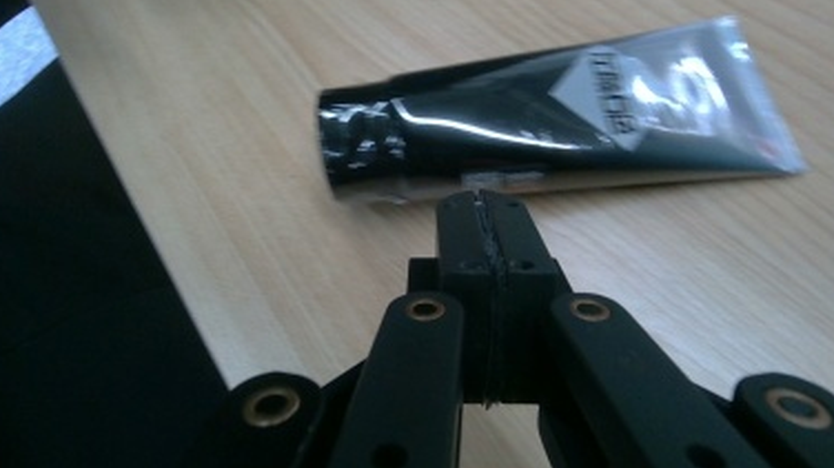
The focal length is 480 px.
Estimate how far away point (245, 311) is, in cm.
16.7
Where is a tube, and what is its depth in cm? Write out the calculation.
Position in the image: (644, 109)
Edge pixels: (321, 126), (768, 95)
Size in the image = √((768 - 321)² + (126 - 95)²) = 448 px
True size ≈ 14.5 cm
Depth = focal length · true size / size in the image = 480 · 14.5 / 448 = 15.5 cm
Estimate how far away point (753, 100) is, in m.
0.16
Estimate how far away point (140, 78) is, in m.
0.22
